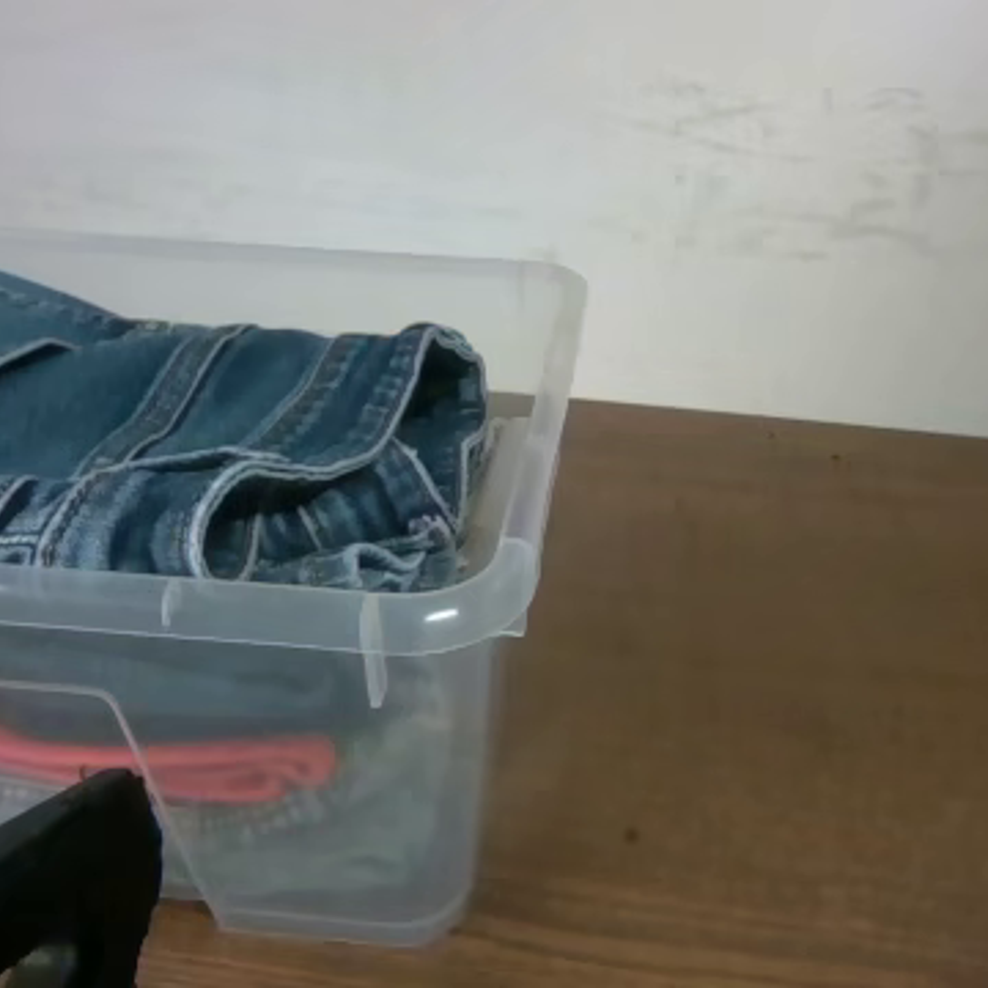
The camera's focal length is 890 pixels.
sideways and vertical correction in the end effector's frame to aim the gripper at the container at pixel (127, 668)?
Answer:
10.3 centimeters left, 4.9 centimeters down
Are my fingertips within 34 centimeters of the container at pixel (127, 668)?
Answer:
Yes
